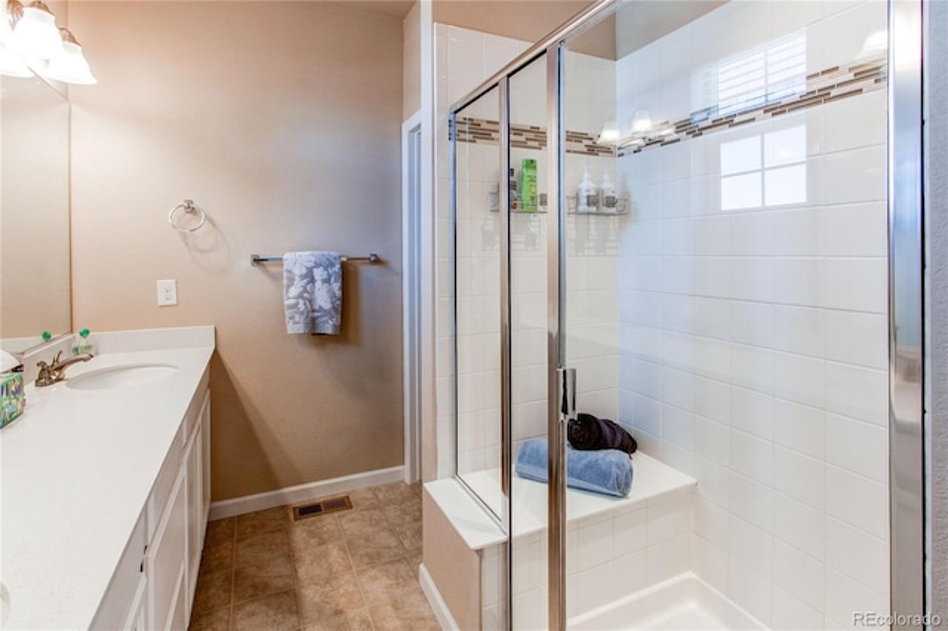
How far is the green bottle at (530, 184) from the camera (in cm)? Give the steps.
Opposite edges: (529, 158), (528, 211)
Actual size: about 18.8 cm
Size in pixels = sqrt((529 - 528)^2 + (211 - 158)^2) = 53 px
Focal length: about 490 px
Distance = focal length * actual size / size in pixels = 490 * 18.8 / 53 = 173.8 cm
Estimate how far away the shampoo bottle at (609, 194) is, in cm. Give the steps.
Opposite edges: (605, 169), (607, 213)
Actual size: about 19.5 cm
Size in pixels = sqrt((607 - 605)^2 + (213 - 169)^2) = 44 px
Distance = focal length * actual size / size in pixels = 490 * 19.5 / 44 = 217.2 cm
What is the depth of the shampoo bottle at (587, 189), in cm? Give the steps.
Opposite edges: (586, 166), (586, 213)
Actual size: about 19.5 cm
Size in pixels = 213 - 166 = 47 px
Distance = focal length * actual size / size in pixels = 490 * 19.5 / 47 = 203.3 cm
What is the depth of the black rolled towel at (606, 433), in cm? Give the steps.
Opposite edges: (567, 437), (636, 442)
Actual size: about 29.8 cm
Size in pixels = sqrt((636 - 567)^2 + (442 - 437)^2) = 69 px
Distance = focal length * actual size / size in pixels = 490 * 29.8 / 69 = 211.6 cm
